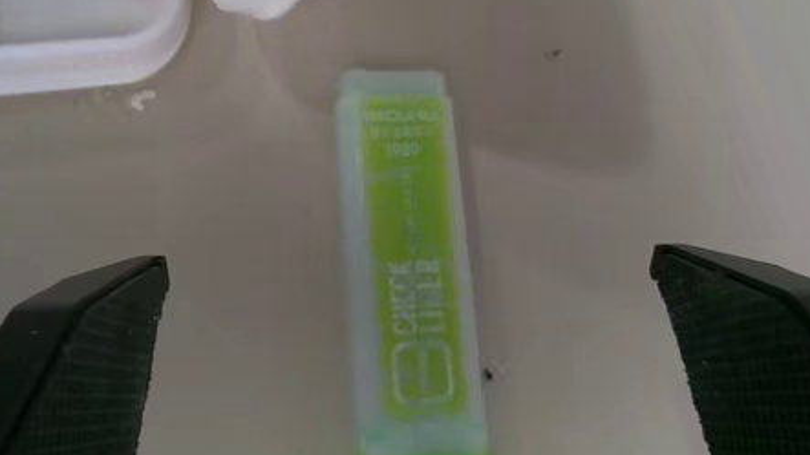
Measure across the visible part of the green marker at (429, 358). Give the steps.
Real size ≈ 2.6 cm
Opposite edges: (356, 363), (478, 356)
Size in the image = √((478 − 356)² + (363 − 356)²) = 122 px
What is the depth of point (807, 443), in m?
0.070
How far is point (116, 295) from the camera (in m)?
0.083
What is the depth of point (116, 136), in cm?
15.2
